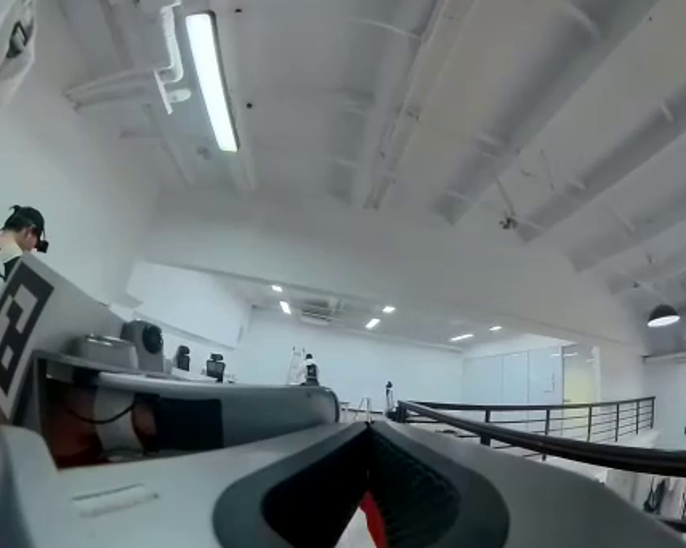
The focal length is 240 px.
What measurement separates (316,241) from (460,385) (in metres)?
5.902

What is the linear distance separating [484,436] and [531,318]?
273.0cm

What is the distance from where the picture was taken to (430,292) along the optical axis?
283.9 cm

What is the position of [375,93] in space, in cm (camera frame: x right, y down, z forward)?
(24.1, -154.8, 183.0)

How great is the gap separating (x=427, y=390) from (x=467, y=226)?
15.190 ft

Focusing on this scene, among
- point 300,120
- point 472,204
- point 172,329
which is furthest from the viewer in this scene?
point 172,329

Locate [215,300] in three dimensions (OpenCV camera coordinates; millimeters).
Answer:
(-3059, 577, 5490)

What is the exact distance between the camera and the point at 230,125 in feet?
5.487

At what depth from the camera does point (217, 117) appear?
1.605 meters

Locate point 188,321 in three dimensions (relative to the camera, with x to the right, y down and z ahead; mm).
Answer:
(-3215, 900, 4554)

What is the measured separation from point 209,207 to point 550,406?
547.6 cm

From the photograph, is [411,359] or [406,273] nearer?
[406,273]

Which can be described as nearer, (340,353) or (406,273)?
(406,273)

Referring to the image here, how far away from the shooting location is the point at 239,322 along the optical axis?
20.868 feet

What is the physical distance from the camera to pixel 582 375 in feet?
10.853

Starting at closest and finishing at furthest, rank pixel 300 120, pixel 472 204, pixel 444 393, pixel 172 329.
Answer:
1. pixel 300 120
2. pixel 472 204
3. pixel 172 329
4. pixel 444 393

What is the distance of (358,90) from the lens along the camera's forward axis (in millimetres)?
1846

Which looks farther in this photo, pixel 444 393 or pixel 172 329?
pixel 444 393

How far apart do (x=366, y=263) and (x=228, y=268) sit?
1.613m

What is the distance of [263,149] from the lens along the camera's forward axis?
2555 millimetres

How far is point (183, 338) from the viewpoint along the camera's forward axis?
4.466m

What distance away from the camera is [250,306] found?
6.396 meters

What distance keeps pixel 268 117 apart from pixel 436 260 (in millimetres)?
2517
